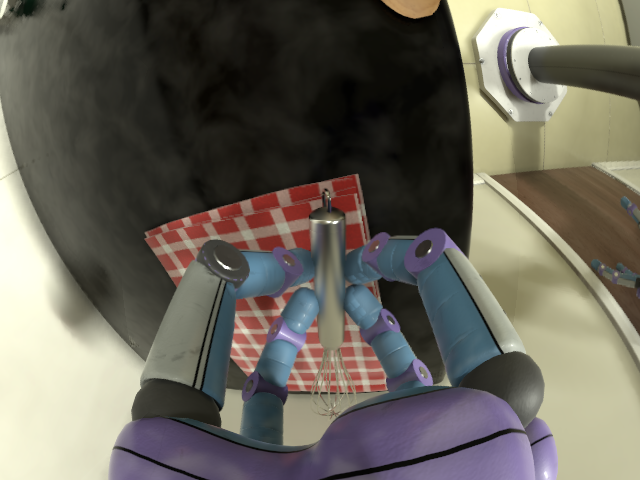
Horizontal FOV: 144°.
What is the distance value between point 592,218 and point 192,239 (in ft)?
3.612

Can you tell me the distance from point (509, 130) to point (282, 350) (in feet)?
4.040

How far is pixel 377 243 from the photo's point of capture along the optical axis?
132 millimetres

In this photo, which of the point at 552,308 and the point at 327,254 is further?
the point at 552,308

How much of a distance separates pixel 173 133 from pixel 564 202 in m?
1.133

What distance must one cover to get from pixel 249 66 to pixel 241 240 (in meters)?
0.145

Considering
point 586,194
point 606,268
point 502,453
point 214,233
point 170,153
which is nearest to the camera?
point 502,453

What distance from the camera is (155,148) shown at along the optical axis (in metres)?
0.183

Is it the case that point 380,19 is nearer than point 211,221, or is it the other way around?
point 380,19

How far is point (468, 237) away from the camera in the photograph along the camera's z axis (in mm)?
204

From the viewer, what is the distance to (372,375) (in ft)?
1.073

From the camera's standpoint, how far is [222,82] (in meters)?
0.152

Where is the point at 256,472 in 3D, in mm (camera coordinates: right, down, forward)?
(-12, 44, 33)

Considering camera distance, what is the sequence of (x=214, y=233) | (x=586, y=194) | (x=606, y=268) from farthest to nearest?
(x=586, y=194), (x=606, y=268), (x=214, y=233)

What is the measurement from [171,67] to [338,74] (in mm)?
132

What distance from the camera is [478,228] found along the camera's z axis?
66.6 centimetres

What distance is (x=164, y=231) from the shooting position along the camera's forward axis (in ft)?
0.746

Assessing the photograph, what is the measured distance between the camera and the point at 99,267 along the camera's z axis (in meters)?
0.286

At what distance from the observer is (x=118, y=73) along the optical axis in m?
0.143

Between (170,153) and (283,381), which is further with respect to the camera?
(170,153)

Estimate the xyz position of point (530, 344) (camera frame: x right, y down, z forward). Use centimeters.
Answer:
(39.2, 19.5, 33.1)

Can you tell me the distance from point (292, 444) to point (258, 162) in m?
0.414

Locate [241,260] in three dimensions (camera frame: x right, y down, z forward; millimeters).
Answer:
(-32, 8, 99)
